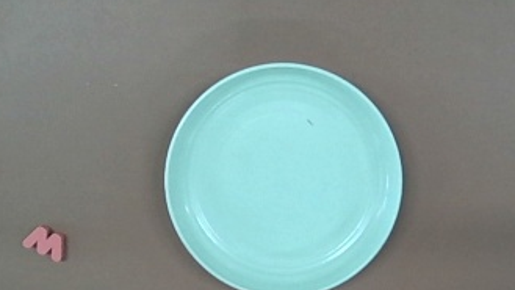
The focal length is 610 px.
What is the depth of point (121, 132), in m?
0.522
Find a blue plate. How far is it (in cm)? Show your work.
Pixel: (284, 179)
Endpoints: (165, 180), (401, 180)
Size in pixels = 401 - 165 = 236 px
Actual size ≈ 19.8 cm
Distance from the camera = focal length · actual size / size in pixels = 610 · 19.8 / 236 = 51.2 cm
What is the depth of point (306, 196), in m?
0.529
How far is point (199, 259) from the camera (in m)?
0.520
